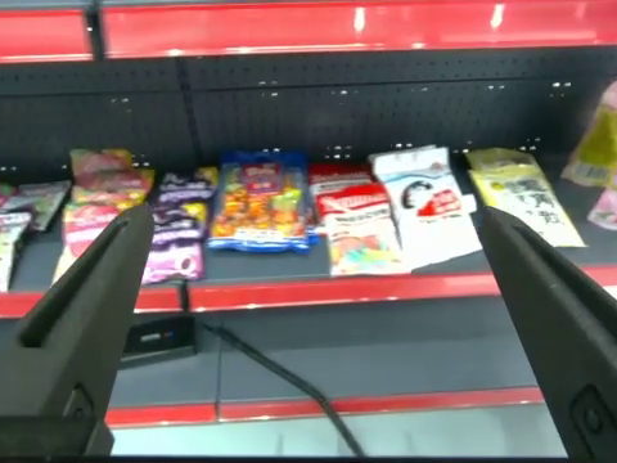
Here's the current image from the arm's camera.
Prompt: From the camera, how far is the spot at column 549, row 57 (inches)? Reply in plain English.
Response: It's roughly 28.9 inches from the lens.

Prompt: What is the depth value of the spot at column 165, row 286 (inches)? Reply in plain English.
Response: It's roughly 24.3 inches from the lens.

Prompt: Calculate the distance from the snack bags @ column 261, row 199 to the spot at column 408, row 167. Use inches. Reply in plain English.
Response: About 10.4 inches, straight-line.

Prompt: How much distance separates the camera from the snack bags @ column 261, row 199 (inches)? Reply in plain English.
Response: Estimated at 27.9 inches.

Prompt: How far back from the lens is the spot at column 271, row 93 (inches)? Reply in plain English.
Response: Roughly 28.4 inches.

